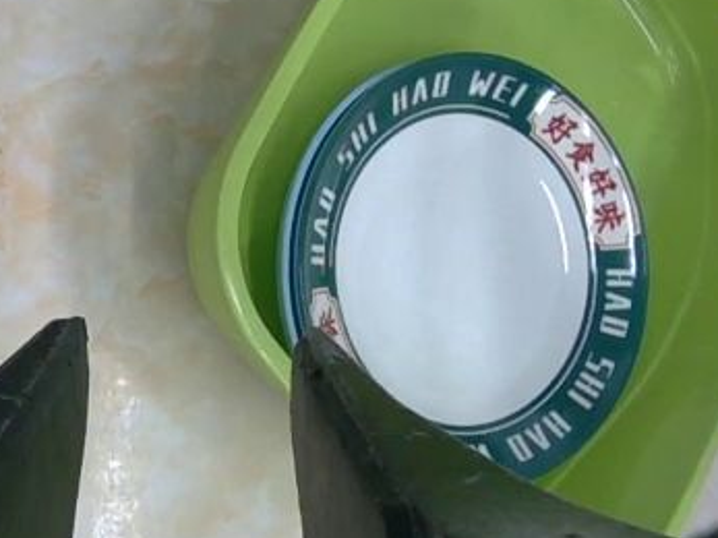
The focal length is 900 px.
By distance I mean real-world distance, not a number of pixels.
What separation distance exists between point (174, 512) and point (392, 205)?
0.550ft

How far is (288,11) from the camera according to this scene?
413mm

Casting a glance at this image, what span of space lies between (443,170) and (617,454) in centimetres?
16.3

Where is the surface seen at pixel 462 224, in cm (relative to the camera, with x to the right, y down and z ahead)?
(4.7, -2.2, 44.7)

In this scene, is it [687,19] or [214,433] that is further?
[687,19]

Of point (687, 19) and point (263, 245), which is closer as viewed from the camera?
point (263, 245)

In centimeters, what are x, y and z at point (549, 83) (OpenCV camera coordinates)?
(8.8, -8.9, 45.2)

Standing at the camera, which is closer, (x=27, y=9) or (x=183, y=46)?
(x=27, y=9)

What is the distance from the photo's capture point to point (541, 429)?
0.454 meters

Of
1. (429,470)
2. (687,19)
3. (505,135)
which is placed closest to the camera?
(429,470)

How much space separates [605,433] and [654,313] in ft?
0.240

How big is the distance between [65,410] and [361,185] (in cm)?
30.3

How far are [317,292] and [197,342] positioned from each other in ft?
0.183

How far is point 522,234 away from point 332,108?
13.0cm

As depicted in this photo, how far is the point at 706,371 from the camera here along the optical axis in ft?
1.559

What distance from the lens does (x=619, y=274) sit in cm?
48.1

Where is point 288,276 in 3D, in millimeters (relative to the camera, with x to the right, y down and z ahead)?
(-31, 3, 374)

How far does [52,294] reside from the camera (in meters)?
0.340

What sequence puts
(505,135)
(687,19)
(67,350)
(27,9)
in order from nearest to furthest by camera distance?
(67,350), (27,9), (505,135), (687,19)

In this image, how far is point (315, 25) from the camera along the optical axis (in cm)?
32.5

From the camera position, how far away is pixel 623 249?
1.578 ft

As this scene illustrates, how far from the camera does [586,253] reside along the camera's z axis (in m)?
0.479

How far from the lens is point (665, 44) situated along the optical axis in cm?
56.3
